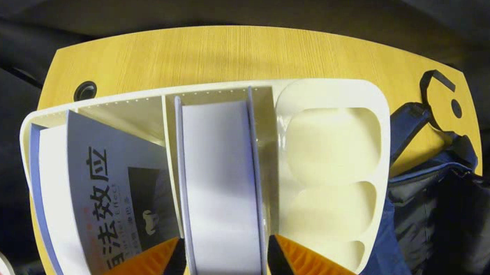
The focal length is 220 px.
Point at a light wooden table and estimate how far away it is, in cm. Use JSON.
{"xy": [198, 52], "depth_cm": 34.9}
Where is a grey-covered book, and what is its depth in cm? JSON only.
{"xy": [114, 188], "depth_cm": 13.2}
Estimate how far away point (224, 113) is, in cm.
12.0
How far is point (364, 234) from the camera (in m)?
0.161
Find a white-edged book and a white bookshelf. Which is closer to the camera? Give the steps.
White-edged book: at (223, 209), depth ≈ 11.5 cm
White bookshelf: at (330, 97), depth ≈ 14.6 cm
Depths: 11.5 < 14.6
Answer: white-edged book
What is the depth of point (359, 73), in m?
0.338
